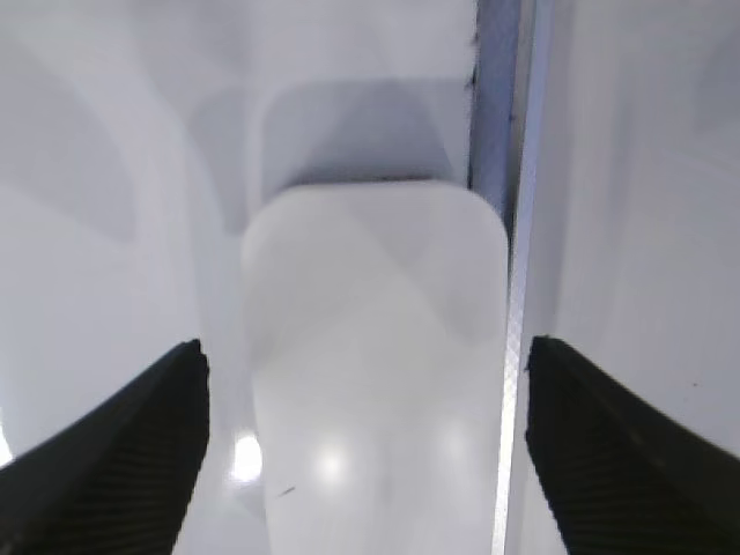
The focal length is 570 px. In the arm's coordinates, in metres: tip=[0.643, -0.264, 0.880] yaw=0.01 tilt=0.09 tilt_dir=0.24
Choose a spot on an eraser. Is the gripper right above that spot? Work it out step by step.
Eraser: pixel (376, 370)
Where the gripper would land: (361, 344)
Offset right in the image ≈ 0.003 m
Offset up in the image ≈ -0.007 m
Image right, in the arm's axes = (cos(yaw), sin(yaw)) = (cos(0.01), sin(0.01)) = (1.000, 0.010)
Image up, in the arm's axes = (-sin(yaw), cos(yaw)) = (-0.010, 1.000)
Move = offset right * image right + offset up * image up = 0.003 * (1.000, 0.010) + (-0.007) * (-0.010, 1.000) = (0.003, -0.007) m
New position = tip + move = (0.643, -0.264) + (0.003, -0.007) = (0.646, -0.271) m
Distance to move = sqrt(0.003^2 + (-0.007)^2) = 0.008 m
Lined up (within 0.02 m)? 0.008 < 0.02, so yes
